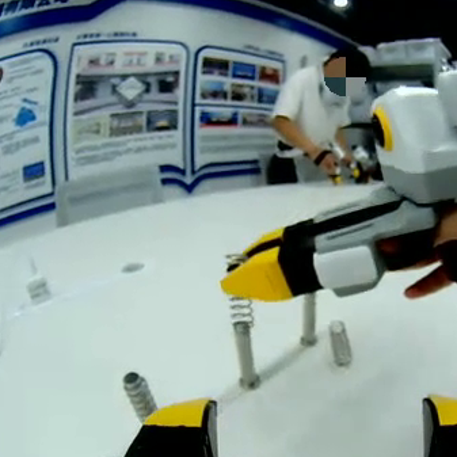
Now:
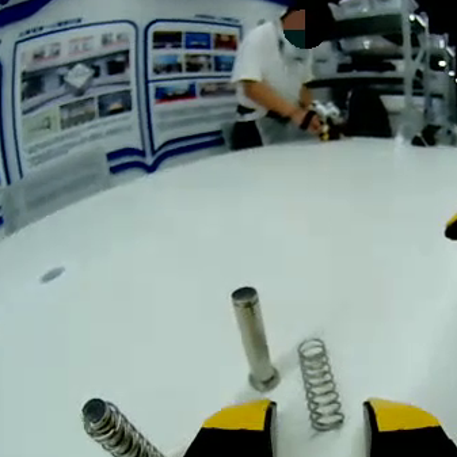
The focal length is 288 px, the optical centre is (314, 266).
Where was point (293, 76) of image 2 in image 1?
[330, 120]
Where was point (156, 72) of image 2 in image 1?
[203, 97]
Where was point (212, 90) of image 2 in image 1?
[253, 120]
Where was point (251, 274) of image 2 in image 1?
hidden
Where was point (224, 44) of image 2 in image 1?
[268, 77]
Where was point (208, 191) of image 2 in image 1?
[256, 222]
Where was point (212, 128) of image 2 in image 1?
[250, 157]
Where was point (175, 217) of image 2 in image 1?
[233, 240]
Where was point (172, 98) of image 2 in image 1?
[216, 123]
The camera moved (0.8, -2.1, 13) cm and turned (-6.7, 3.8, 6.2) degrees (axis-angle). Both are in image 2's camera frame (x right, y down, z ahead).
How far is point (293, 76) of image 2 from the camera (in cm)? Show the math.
In image 1: (330, 120)
Lens distortion: too large to triangulate
Estimated depth ≈ 122.2 cm
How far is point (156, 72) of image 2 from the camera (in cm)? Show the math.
In image 1: (203, 97)
Lens distortion: too large to triangulate
Estimated depth ≈ 153.8 cm
